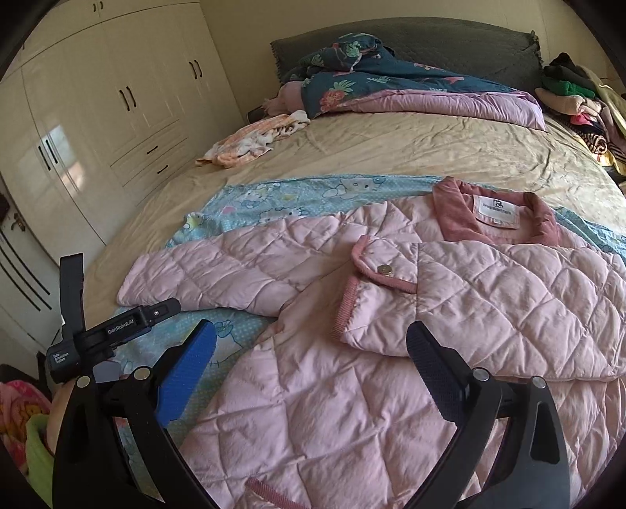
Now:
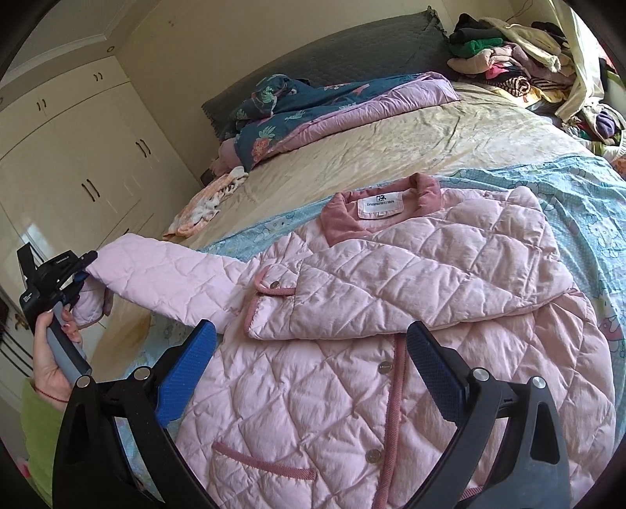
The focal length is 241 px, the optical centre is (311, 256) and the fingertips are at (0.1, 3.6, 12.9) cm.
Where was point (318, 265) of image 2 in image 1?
[444, 261]
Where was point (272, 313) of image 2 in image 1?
[378, 310]
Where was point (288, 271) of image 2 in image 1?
[401, 256]
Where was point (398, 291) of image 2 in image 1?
[540, 329]
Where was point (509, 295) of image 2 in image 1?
[605, 362]
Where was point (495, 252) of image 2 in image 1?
[604, 315]
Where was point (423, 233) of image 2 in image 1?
[555, 268]
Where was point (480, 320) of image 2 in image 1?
[585, 380]
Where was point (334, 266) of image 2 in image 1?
[468, 271]
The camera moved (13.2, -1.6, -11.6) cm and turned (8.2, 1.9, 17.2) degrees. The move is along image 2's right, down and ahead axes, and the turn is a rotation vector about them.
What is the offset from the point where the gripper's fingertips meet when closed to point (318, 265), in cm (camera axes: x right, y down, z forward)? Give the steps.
In image 1: (444, 261)
Lens distortion: too large to triangulate
Estimated depth ≈ 36.2 cm
Right of the camera = (x − centre x) × depth ÷ focal length = (318 − 311) × 36.2 ÷ 241 = 1.1 cm
Down from the camera = (y − centre y) × depth ÷ focal length = (265 − 256) × 36.2 ÷ 241 = 1.4 cm
From the fingertips = (right, down, depth) − fingertips = (1.1, 1.4, 36.2) − (0.1, 3.6, 12.9) = (1.0, -2.2, 23.3) cm
Between the fingers? no
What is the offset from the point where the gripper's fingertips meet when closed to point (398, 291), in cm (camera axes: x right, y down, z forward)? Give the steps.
In image 1: (540, 329)
Lens distortion: too large to triangulate
Estimated depth ≈ 25.9 cm
Right of the camera ≈ 9.9 cm
Down from the camera ≈ 3.9 cm
From the fingertips = (right, down, depth) − fingertips = (9.9, 3.9, 25.9) − (0.1, 3.6, 12.9) = (9.8, 0.3, 13.0) cm
Between the fingers? no
